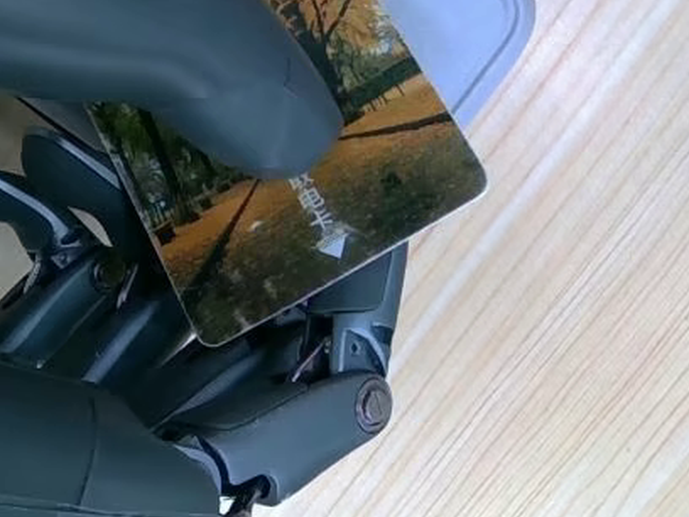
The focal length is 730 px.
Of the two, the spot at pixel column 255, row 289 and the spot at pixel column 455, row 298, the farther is the spot at pixel column 455, row 298.
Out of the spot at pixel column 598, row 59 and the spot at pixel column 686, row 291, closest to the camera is the spot at pixel column 598, row 59.
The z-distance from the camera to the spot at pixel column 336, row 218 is 130 millimeters.
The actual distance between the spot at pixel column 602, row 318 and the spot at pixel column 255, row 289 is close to 144 millimeters.
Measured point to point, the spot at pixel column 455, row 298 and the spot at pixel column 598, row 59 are 79 millimeters apart.
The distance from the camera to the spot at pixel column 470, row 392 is 227 millimeters.
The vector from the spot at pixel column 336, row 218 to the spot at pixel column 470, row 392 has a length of 116 millimeters.
